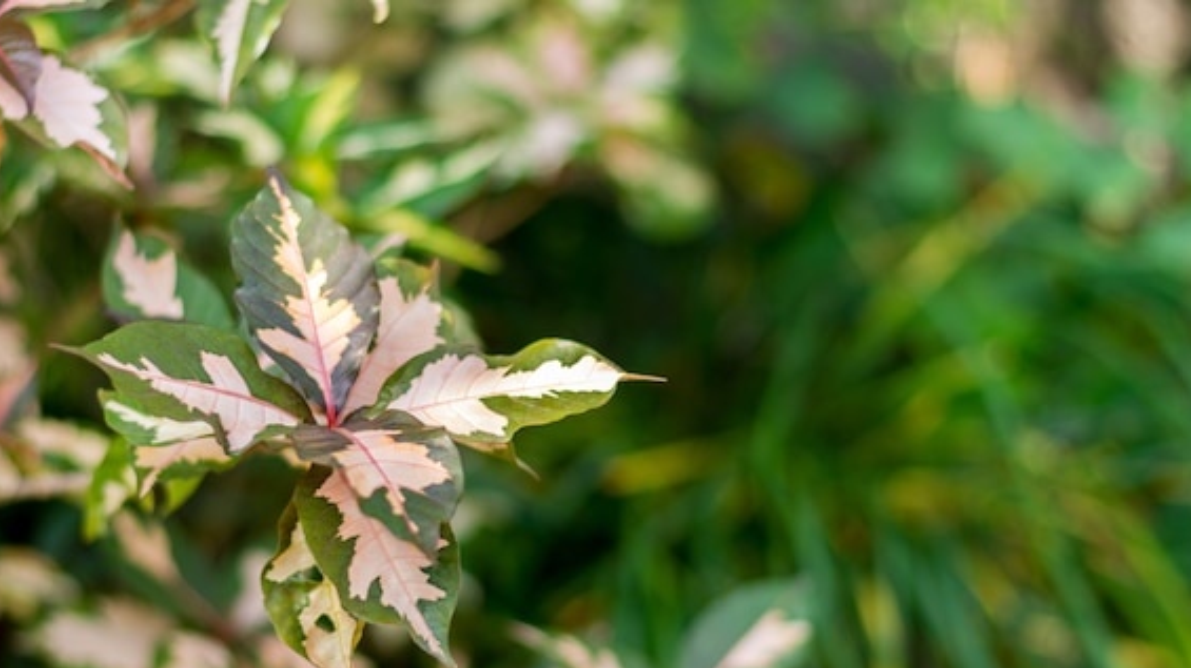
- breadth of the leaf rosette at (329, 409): 130 millimetres
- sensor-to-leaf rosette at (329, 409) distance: 545 millimetres
